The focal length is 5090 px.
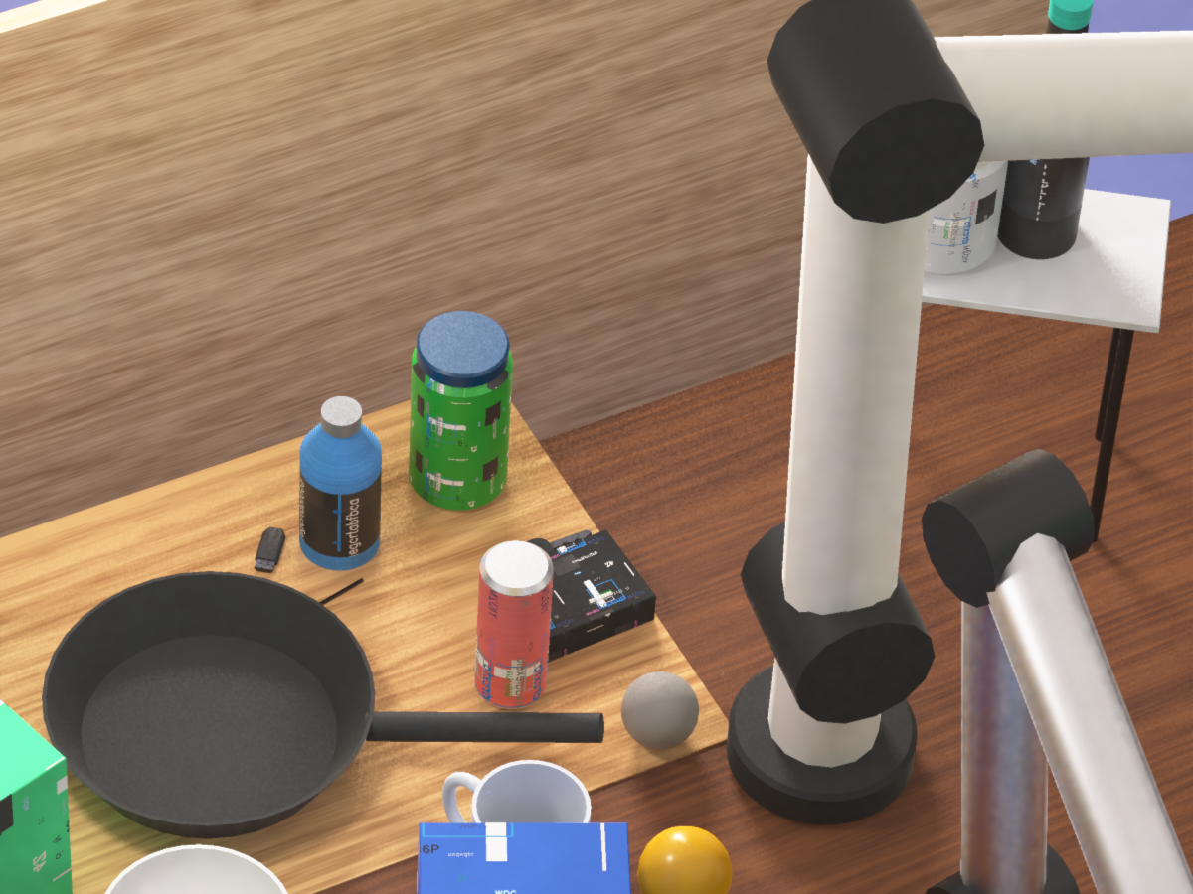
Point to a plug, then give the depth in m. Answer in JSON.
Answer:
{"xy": [269, 549], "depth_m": 3.823}

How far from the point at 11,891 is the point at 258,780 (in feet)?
0.76

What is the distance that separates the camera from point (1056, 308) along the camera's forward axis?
12.129 feet

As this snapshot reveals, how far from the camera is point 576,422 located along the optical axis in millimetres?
4435

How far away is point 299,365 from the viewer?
4.20m

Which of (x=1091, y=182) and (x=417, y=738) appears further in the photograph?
(x=1091, y=182)

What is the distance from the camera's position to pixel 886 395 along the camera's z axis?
11.110 ft

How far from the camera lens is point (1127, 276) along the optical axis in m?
3.72

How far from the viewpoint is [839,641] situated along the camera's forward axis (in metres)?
3.53

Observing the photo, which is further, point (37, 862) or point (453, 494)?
point (453, 494)

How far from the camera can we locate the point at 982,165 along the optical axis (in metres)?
3.64

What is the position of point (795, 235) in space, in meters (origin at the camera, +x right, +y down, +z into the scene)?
(0.172, -0.183, 4.402)

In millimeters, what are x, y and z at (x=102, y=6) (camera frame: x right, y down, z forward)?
(-369, -330, 3810)

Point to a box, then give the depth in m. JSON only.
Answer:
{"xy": [595, 594], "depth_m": 3.780}

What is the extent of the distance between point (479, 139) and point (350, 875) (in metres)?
0.75

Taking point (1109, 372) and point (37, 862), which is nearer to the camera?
point (37, 862)

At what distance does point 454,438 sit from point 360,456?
0.288 ft

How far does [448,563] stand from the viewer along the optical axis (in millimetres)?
3832

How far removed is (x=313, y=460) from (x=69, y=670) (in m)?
0.24
